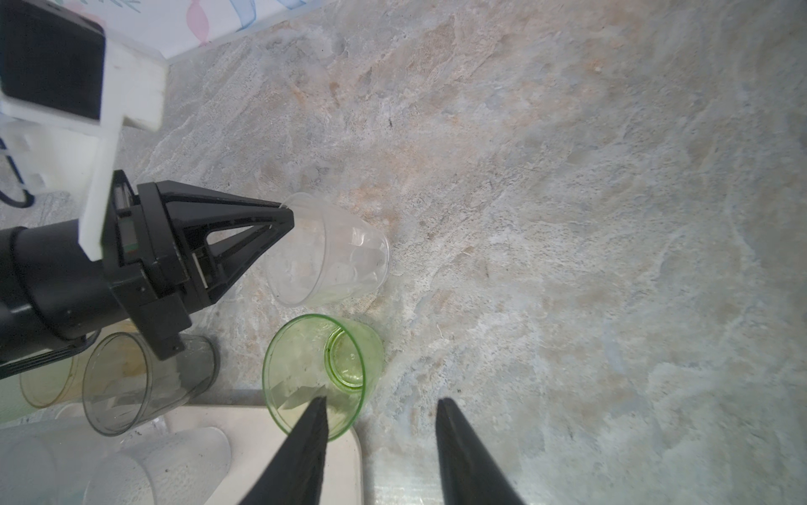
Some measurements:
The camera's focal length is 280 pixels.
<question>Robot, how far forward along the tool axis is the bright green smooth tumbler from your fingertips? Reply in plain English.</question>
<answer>Approximately 130 mm.</answer>
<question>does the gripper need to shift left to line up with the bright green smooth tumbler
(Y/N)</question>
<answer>Y</answer>
